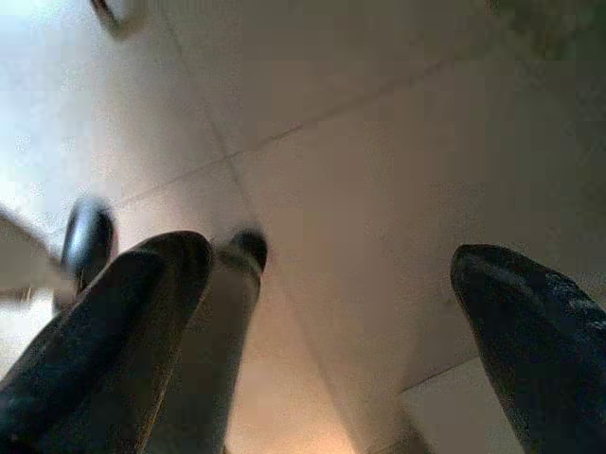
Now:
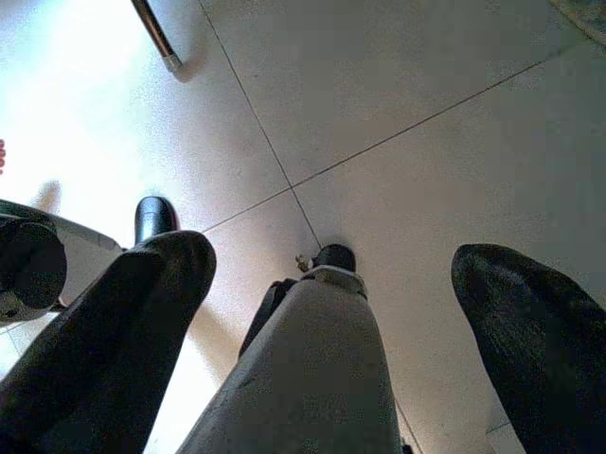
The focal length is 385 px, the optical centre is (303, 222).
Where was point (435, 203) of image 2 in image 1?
[364, 179]
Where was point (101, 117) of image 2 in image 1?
[25, 70]
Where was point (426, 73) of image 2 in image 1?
[362, 53]
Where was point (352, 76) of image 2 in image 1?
[292, 50]
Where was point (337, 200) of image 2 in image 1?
[272, 171]
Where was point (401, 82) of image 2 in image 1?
[338, 60]
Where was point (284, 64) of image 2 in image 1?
[225, 32]
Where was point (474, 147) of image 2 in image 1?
[403, 127]
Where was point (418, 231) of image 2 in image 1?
[348, 204]
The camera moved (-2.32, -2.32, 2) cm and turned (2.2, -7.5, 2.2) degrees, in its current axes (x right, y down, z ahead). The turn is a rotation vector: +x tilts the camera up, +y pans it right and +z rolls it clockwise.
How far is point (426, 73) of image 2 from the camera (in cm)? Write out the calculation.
In image 1: (362, 53)
Lens distortion: small
Without the rotation = (362, 53) rotated by (-2.2, 7.5, -2.2) degrees = (407, 63)
Shift in x = 407 - 426 = -19 px
Pixels from centre = 407 - 303 = 104 px
Depth = (focal length * move right - pixels from centre * move ahead) / shift = (385 * (-2.32) - 104 * 2) / (-19) = (-893.2 - 208) / (-19) = -1101.2 / (-19) = 58.0 cm
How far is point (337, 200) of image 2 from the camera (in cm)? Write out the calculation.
In image 1: (272, 171)
Lens distortion: small
Without the rotation = (272, 171) rotated by (-2.2, 7.5, -2.2) degrees = (321, 186)
Shift in x = 321 - 337 = -16 px
Pixels from centre = 321 - 303 = 18 px
Depth = (focal length * move right - pixels from centre * move ahead) / shift = (385 * (-2.32) - 18 * 2) / (-16) = (-893.2 - 36) / (-16) = -929.2 / (-16) = 58.1 cm
